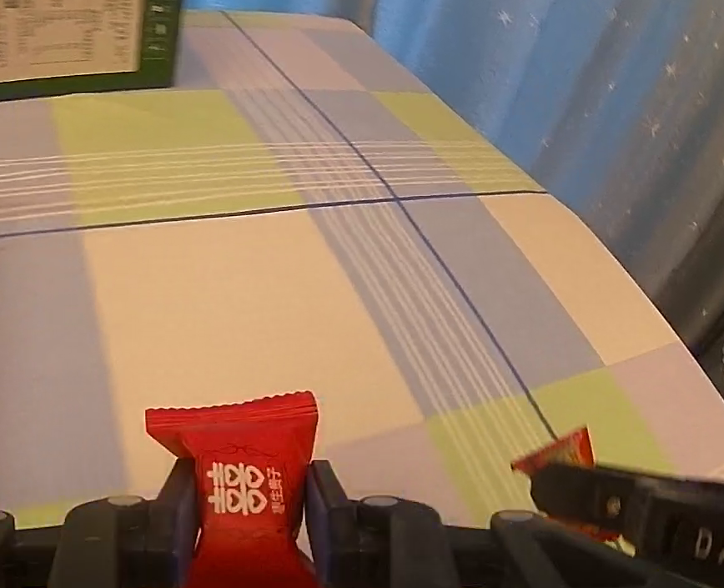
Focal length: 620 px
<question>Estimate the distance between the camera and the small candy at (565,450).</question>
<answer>8.7in</answer>
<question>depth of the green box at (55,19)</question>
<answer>16.0in</answer>
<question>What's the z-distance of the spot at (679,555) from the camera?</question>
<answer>5.3in</answer>
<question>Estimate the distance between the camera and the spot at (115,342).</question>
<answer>11.5in</answer>
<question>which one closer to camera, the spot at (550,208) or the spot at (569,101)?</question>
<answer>the spot at (550,208)</answer>
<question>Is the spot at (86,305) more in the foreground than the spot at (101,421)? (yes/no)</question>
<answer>no</answer>
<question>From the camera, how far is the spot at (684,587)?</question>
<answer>2.7in</answer>
